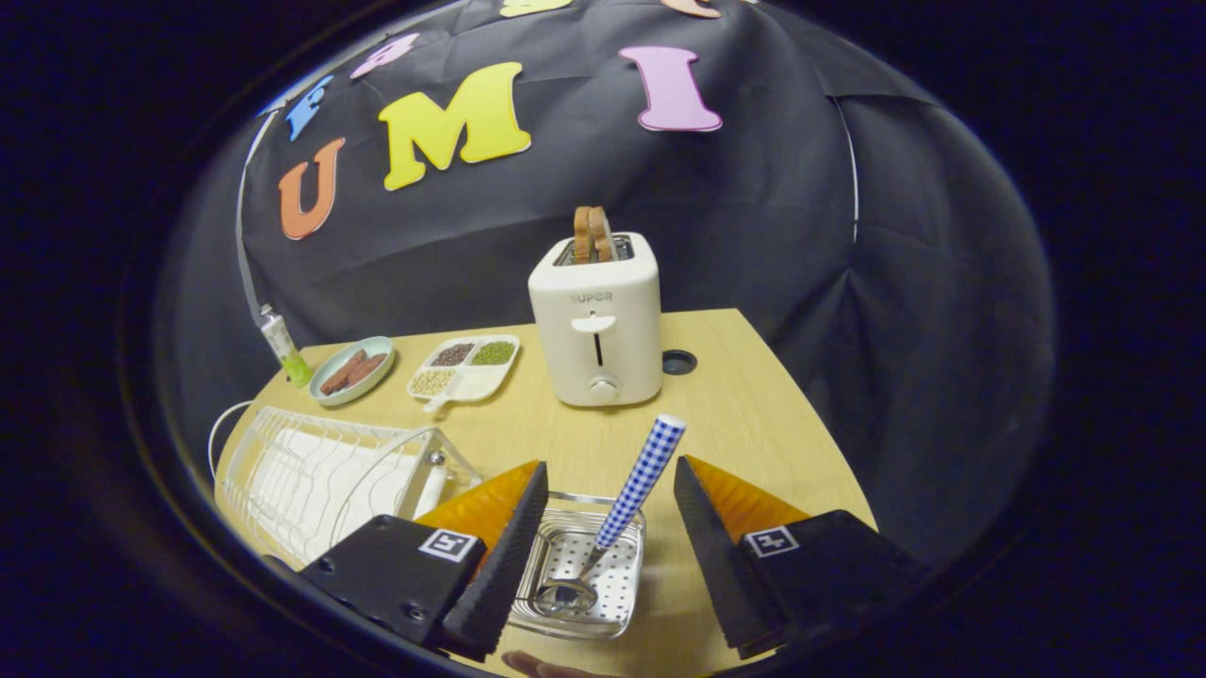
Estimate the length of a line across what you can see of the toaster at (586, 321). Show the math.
Actual size ≈ 10.8 cm
Edges: (538, 327), (659, 314)
Size in pixels = √((659 − 538)² + (327 − 314)²) = 122 px
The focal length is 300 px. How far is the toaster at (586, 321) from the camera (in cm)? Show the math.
Distance = focal length × actual size / size in pixels = 300 × 10.8 / 122 = 26.6 cm
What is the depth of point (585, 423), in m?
0.30
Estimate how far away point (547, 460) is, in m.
0.27
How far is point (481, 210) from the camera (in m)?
0.47
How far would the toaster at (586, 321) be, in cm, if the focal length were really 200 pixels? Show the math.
Distance = focal length × actual size / size in pixels = 200 × 10.8 / 122 = 17.7 cm
